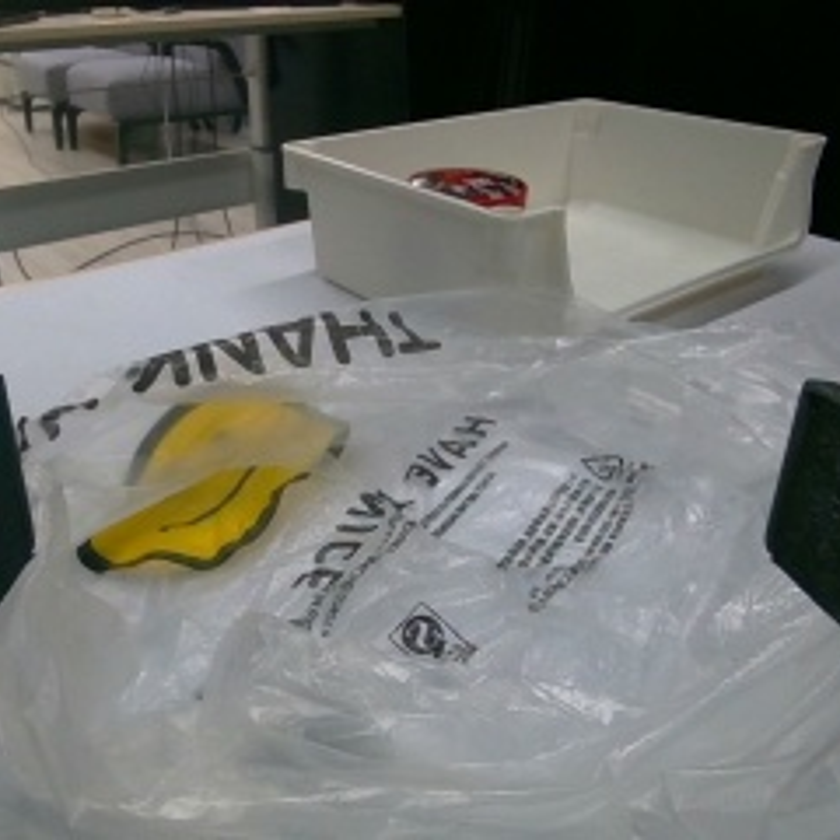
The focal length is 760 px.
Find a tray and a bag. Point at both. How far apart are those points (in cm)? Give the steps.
Tray: pixel (428, 229), depth ≈ 38.2 cm
Bag: pixel (481, 579), depth ≈ 23.7 cm
Difference in the image plane ≈ 14.6 cm
Depth difference = 38.2 − 23.7 = 14.5 cm
Total distance = √(difference in the image plane² + depth difference²) = √(14.6² + 14.5²) = 20.6 cm
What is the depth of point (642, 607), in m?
0.24
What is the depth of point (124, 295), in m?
0.47
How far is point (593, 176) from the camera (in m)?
0.62
